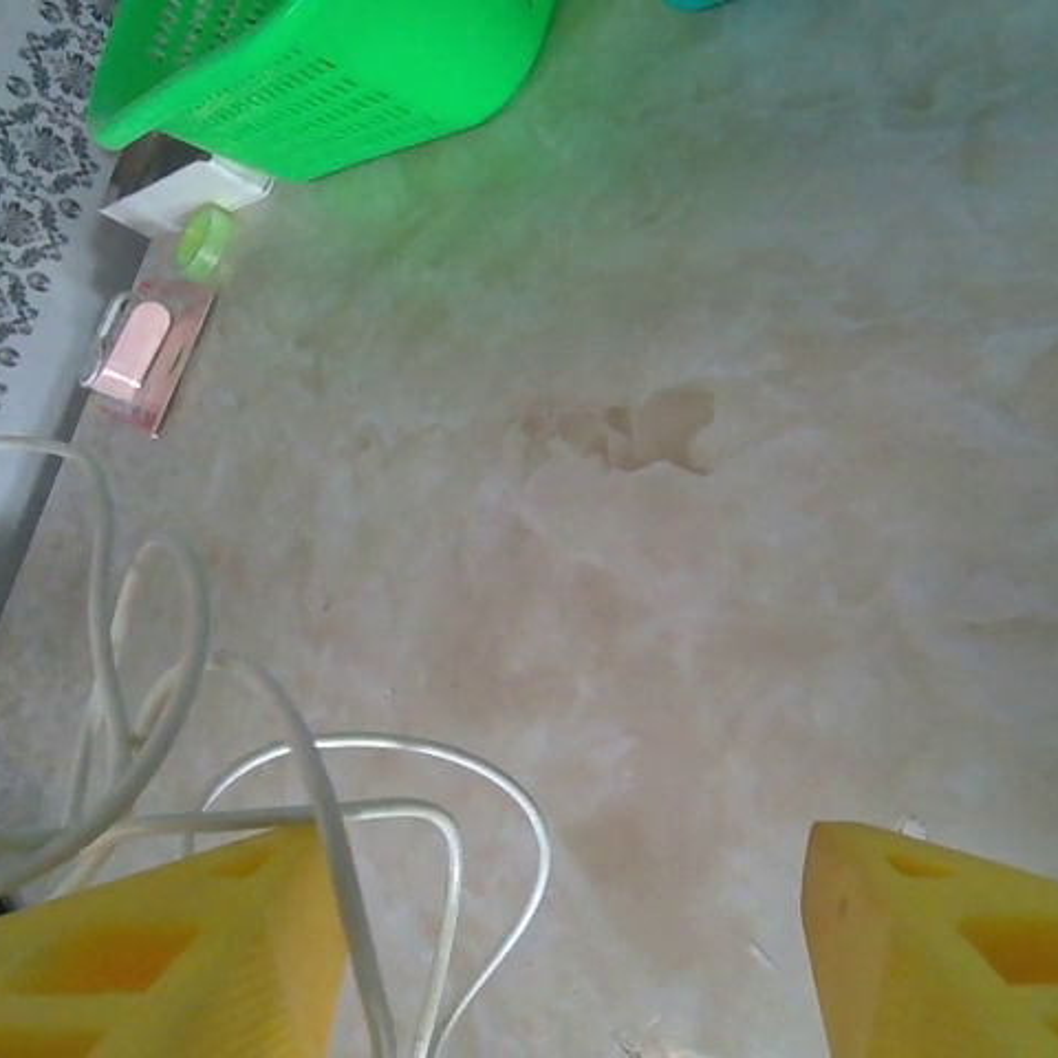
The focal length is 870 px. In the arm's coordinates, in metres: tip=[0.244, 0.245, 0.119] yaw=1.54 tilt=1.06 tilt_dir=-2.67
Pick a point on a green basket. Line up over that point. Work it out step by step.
Green basket: pixel (296, 89)
Where the gripper would land: (938, 890)
Error right in the picture ≈ -0.169 m
Error up in the picture ≈ 0.291 m
Picture right, in the arm's axes = (cos(yaw), sin(yaw)) = (cos(1.54), sin(1.54)) = (0.031, 1.000)
Picture up, in the arm's axes = (-sin(yaw), cos(yaw)) = (-1.000, 0.031)
Move = error right × picture right + error up × picture up = -0.169 × (0.031, 1.000) + 0.291 × (-1.000, 0.031) = (-0.296, -0.160) m
New position = tip + move = (0.244, 0.245) + (-0.296, -0.160) = (-0.052, 0.085) m
Length of the move = √((-0.296)² + (-0.160)²) = 0.336 m
Lined up already (within 0.02 m)? 0.336 ≥ 0.02, so no
